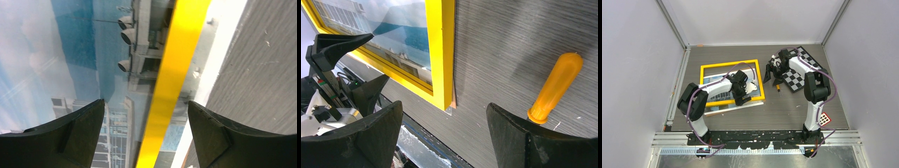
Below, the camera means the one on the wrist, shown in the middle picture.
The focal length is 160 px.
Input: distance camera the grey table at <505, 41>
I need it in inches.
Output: 5.7 in
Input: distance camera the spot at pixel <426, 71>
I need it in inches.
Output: 9.5 in
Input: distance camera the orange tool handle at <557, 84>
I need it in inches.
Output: 4.8 in
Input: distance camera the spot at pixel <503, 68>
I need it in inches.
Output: 6.5 in
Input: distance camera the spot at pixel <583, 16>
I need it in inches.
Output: 4.1 in
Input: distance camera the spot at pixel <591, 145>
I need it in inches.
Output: 1.8 in
